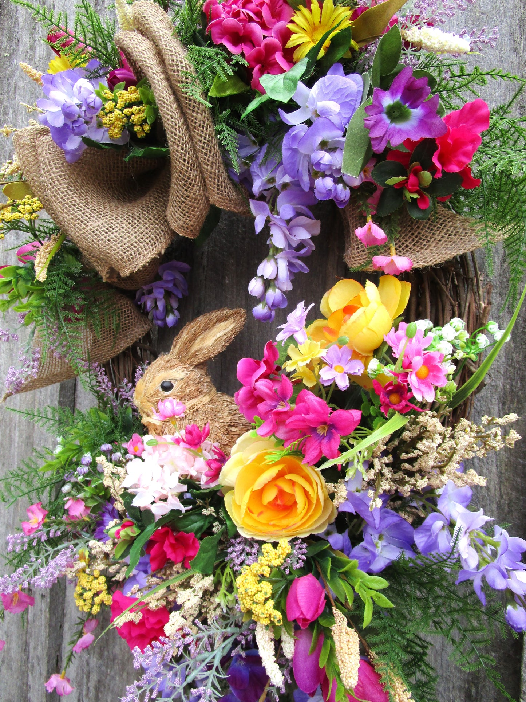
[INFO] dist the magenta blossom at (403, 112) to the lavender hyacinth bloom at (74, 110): 30 cm
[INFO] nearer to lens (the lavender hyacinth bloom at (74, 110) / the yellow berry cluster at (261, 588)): the yellow berry cluster
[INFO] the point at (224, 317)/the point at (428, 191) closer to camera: the point at (428, 191)
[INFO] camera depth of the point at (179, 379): 61 cm
